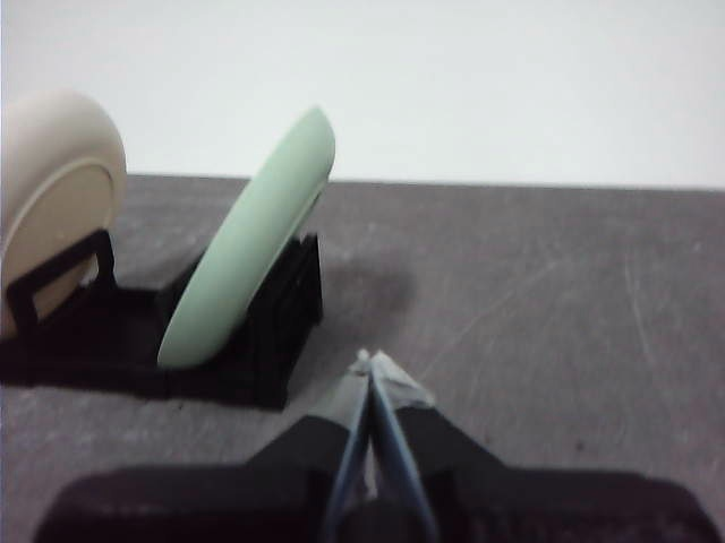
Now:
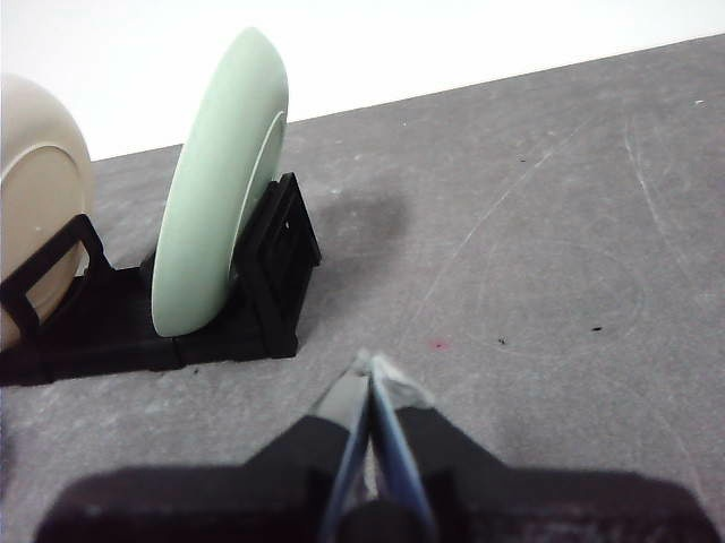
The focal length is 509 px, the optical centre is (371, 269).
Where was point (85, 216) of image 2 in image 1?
[106, 232]
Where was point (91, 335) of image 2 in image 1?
[81, 347]
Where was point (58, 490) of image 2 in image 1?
[19, 501]
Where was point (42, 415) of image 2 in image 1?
[16, 419]
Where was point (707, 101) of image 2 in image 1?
[705, 249]
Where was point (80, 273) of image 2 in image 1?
[85, 283]
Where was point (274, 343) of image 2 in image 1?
[264, 394]
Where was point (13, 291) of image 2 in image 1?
[23, 290]
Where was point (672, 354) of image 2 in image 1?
hidden
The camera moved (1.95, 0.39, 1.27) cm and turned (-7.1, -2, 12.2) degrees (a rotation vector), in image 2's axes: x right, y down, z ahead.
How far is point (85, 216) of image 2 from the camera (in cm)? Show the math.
In image 1: (106, 232)
Lens distortion: small
With the camera's turn undone = (106, 232) rotated by (7.1, 2, -12.2) degrees = (117, 224)
Parallax in x = 117 - 85 = 32 px
Pixels from centre = 117 - 371 = -254 px
Depth = (focal length * move right - pixels from centre * move ahead) / parallax = (509 * 1.95 - (-254) * 1.27) / 32 = (992.55 - (-322.58)) / 32 = 1315.13 / 32 = 41.1 cm
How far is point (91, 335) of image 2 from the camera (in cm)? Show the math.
In image 1: (81, 347)
Lens distortion: small
With the camera's turn undone = (81, 347) rotated by (7.1, 2, -12.2) degrees = (124, 338)
Parallax in x = 124 - 91 = 33 px
Pixels from centre = 124 - 371 = -247 px
Depth = (focal length * move right - pixels from centre * move ahead) / parallax = (509 * 1.95 - (-247) * 1.27) / 33 = (992.55 - (-313.69)) / 33 = 1306.24 / 33 = 39.6 cm
